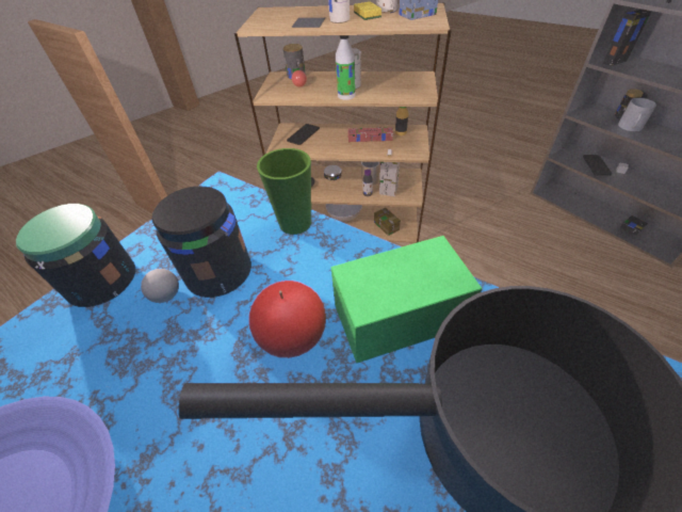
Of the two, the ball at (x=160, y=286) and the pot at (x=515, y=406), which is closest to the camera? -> The pot.
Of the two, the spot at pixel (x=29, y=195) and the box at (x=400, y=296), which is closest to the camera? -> The box at (x=400, y=296).
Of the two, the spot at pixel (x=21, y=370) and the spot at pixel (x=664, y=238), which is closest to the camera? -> The spot at pixel (x=21, y=370).
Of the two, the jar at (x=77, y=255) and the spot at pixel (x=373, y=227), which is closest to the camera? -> The jar at (x=77, y=255).
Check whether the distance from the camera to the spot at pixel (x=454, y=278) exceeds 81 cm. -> No.
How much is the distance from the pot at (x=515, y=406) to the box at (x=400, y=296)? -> 14 cm.
